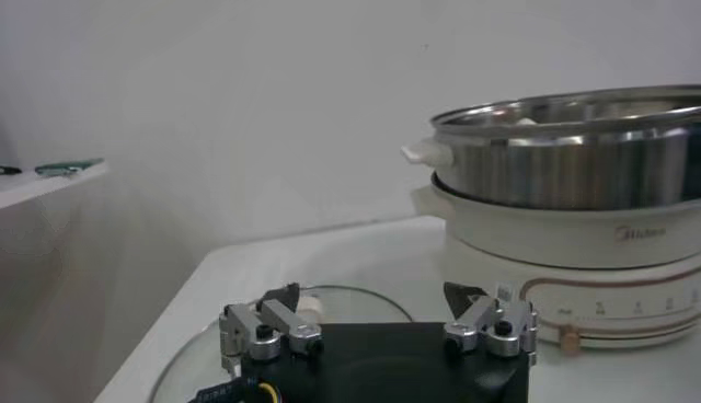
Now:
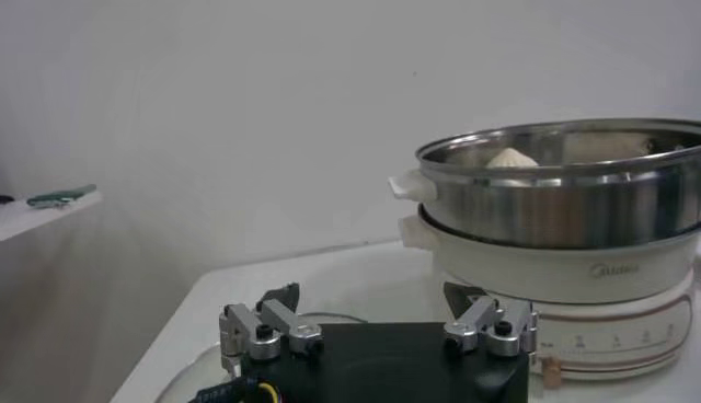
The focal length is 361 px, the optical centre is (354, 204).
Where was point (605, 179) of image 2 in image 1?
[629, 135]
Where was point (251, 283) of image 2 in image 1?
[259, 260]
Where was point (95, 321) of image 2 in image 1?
[105, 297]
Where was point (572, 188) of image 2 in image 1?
[594, 146]
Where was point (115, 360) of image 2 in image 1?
[125, 336]
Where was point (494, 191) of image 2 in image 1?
[512, 151]
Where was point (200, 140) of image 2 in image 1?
[209, 115]
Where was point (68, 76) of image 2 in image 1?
[75, 47]
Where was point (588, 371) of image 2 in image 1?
[607, 339]
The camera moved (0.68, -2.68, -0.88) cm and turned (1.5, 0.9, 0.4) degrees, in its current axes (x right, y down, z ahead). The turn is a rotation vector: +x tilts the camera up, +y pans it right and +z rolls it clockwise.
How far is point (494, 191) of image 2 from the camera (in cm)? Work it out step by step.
Match in image 1: (512, 151)
Lens distortion: small
Corrected for the turn = (512, 151) rotated by (-1.5, -0.9, -0.4) degrees = (504, 160)
Shift in y = 160 - 191 = -31 px
Pixels from centre = 160 - 204 = -44 px
Depth = (focal length * move down - pixels from centre * move ahead) / shift = (361 * (-2.68) - (-44) * (-0.88)) / (-31) = (-967.48 - 38.72) / (-31) = -1006.2 / (-31) = 32.5 cm
